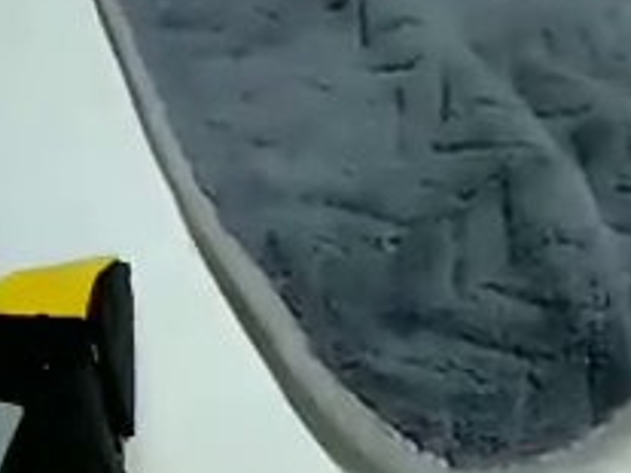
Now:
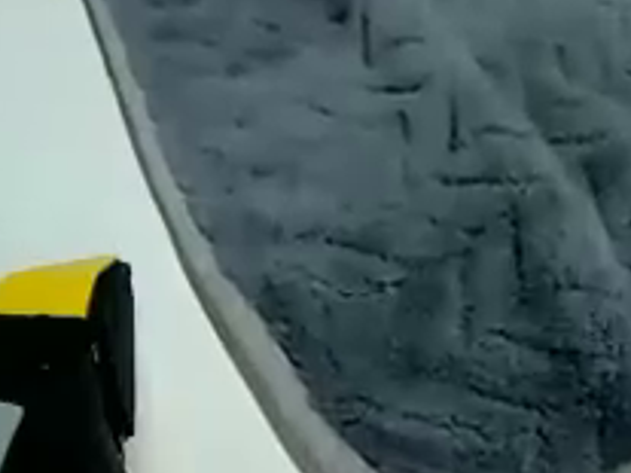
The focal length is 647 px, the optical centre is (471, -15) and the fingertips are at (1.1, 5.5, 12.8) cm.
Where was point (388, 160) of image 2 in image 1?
[384, 130]
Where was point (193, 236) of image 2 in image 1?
[197, 199]
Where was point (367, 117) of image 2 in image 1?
[364, 93]
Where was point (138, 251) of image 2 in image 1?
[142, 222]
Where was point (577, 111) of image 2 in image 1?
[564, 87]
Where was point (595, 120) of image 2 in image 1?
[581, 96]
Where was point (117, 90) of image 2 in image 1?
[124, 70]
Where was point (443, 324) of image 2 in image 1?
[438, 278]
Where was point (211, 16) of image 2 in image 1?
[215, 5]
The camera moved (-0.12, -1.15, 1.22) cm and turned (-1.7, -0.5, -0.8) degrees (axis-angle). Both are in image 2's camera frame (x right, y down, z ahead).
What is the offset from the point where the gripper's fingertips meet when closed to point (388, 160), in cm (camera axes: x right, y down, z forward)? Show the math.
In image 1: (384, 130)
Lens distortion: small
With the camera's turn undone = (384, 130) rotated by (1.7, 0.5, 0.8) degrees = (388, 109)
Disparity in y = 109 - 160 = -51 px
Pixels from centre = 109 - (-15) = 124 px
Depth = (focal length * move down - pixels from centre * move ahead) / disparity = (647 * (-1.15) - 124 * 1.22) / (-51) = (-744.05 - 151.28) / (-51) = -895.33 / (-51) = 17.6 cm
Right of the camera ~ -2.3 cm
Down from the camera ~ 4.9 cm
From the fingertips = (right, down, depth) - fingertips = (-2.3, 4.9, 17.6) - (1.1, 5.5, 12.8) = (-3.4, -0.6, 4.8) cm
Between the fingers? no
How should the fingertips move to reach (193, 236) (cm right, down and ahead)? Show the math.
In image 1: (197, 199)
Lens distortion: too large to triangulate
Depth ~ 13.9 cm
Right of the camera ~ -6.8 cm
Down from the camera ~ 6.1 cm
From the fingertips = (right, down, depth) - fingertips = (-6.8, 6.1, 13.9) - (1.1, 5.5, 12.8) = (-7.9, 0.6, 1.1) cm
Between the fingers? no
